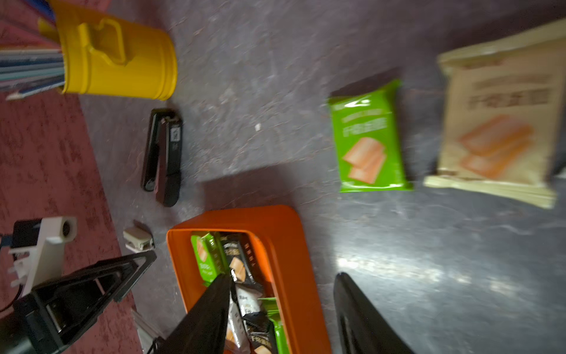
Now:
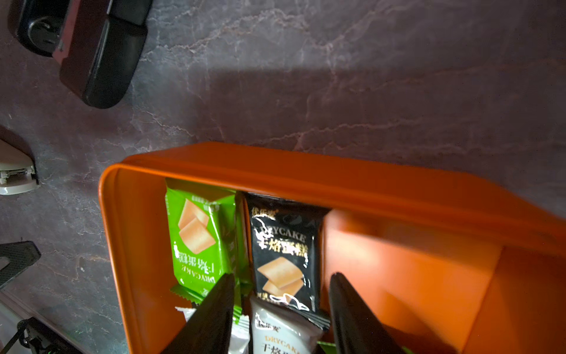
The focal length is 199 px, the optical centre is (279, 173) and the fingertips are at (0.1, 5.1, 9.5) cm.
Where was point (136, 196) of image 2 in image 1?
[180, 241]
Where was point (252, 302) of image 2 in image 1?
[235, 286]
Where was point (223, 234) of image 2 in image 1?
[210, 250]
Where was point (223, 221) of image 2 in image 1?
[208, 244]
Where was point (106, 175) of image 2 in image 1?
[168, 234]
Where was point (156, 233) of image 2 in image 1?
[190, 257]
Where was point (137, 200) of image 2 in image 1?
[181, 242]
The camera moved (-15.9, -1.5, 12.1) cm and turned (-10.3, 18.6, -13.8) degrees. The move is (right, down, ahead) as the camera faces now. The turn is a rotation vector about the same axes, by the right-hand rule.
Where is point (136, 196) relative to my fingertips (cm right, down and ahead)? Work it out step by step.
In image 1: (180, 241)
Lens distortion: small
Corrected for the turn = (180, 241) rotated by (10.3, -18.6, 13.8) degrees = (73, 176)
Disparity in x = 73 - 136 = -63 px
Pixels from centre = 73 - 279 = -206 px
Depth = (focal length * move right - pixels from centre * move ahead) / disparity = (199 * (-15.9) - (-206) * 12.1) / (-63) = (-3164.1 - (-2492.6)) / (-63) = -671.5 / (-63) = 10.7 cm
Right of the camera = (x - centre x) * depth / focal length = (136 - 279) * 10.7 / 199 = -7.7 cm
Down from the camera = (y - centre y) * depth / focal length = (196 - 173) * 10.7 / 199 = 1.2 cm
From the fingertips = (right, down, depth) - fingertips = (-7.7, 1.2, 10.7) - (0.1, 5.1, 9.5) = (-7.8, -3.9, 1.2) cm
Would closing now pinch that exact spot? no
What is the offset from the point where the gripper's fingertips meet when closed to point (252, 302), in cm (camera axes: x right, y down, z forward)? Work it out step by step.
In image 1: (235, 286)
Lens distortion: small
Corrected for the turn = (235, 286) rotated by (10.3, -18.6, 13.8) degrees = (142, 234)
Disparity in x = 142 - 252 = -110 px
Pixels from centre = 142 - 279 = -137 px
Depth = (focal length * move right - pixels from centre * move ahead) / disparity = (199 * (-15.9) - (-137) * 12.1) / (-110) = (-3164.1 - (-1657.7)) / (-110) = -1506.4 / (-110) = 13.7 cm
Right of the camera ~ -1.9 cm
Down from the camera ~ 8.4 cm
From the fingertips = (right, down, depth) - fingertips = (-1.9, 8.4, 13.7) - (0.1, 5.1, 9.5) = (-2.0, 3.3, 4.2) cm
Would closing now pinch that exact spot? no
